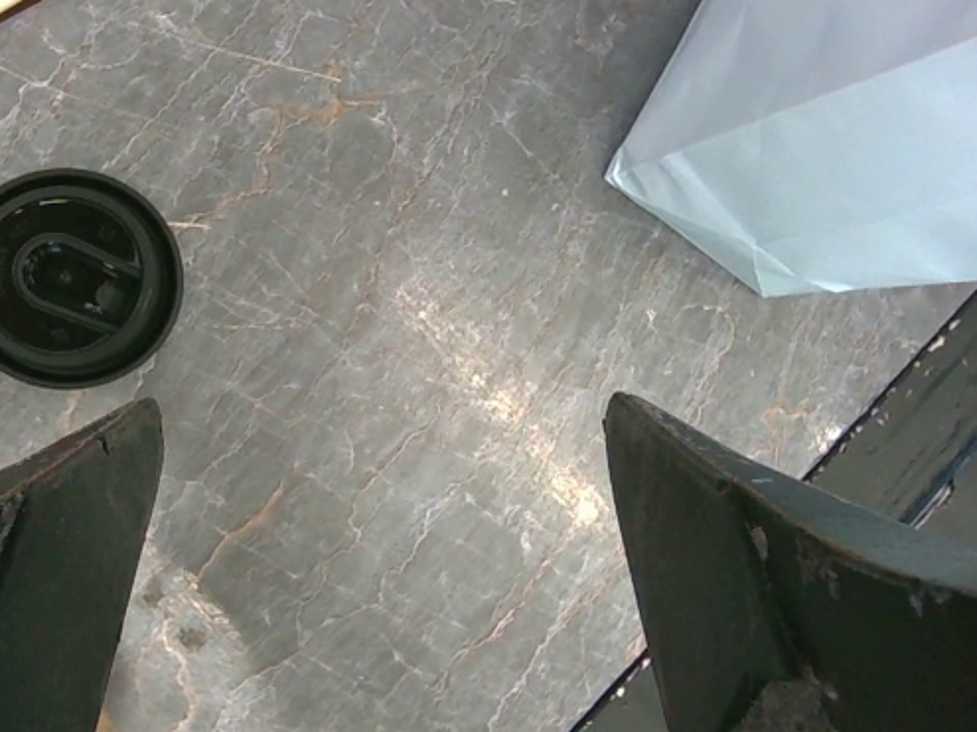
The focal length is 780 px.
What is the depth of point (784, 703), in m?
0.083
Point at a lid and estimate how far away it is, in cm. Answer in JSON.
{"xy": [66, 263], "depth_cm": 30.2}
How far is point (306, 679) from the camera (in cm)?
33.7
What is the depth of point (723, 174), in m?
0.312
